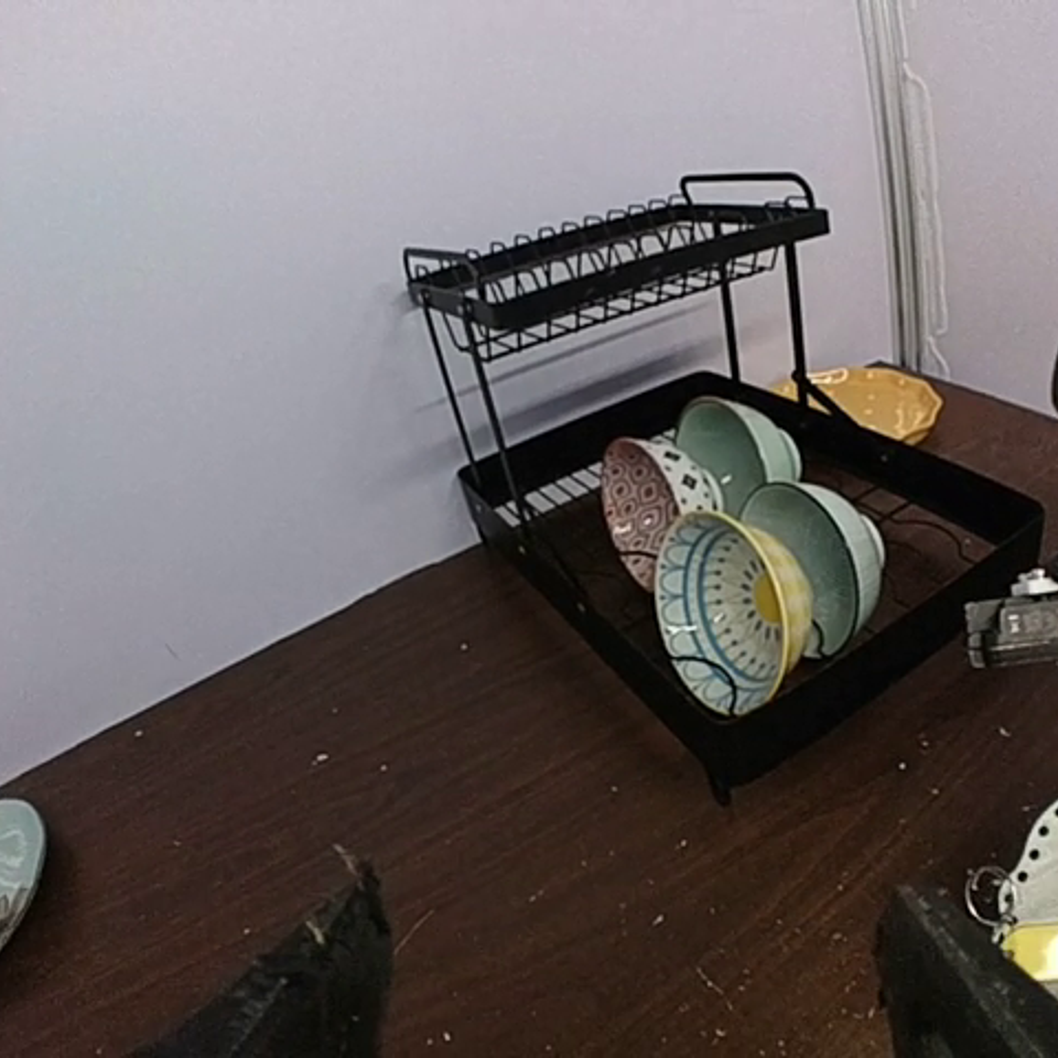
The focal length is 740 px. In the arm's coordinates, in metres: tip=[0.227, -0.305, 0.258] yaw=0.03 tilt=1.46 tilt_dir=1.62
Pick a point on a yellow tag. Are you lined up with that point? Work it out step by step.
Yellow tag: at (1050, 948)
Spot straight below the gripper: below the picture
Error right in the picture ≈ 0.135 m
Error up in the picture ≈ 0.062 m
Picture right, in the arm's axes = (cos(yaw), sin(yaw)) = (cos(0.03), sin(0.03)) = (1.000, 0.030)
Picture up, in the arm's axes = (-sin(yaw), cos(yaw)) = (-0.030, 1.000)
Move = error right × picture right + error up × picture up = 0.135 × (1.000, 0.030) + 0.062 × (-0.030, 1.000) = (0.133, 0.066) m
Goal = tip + move = (0.227, -0.305) + (0.133, 0.066) = (0.360, -0.239) m
Length of the move = √(0.133² + 0.066²) = 0.148 m
Lined up (within 0.02 m)? 0.148 ≥ 0.02, so no
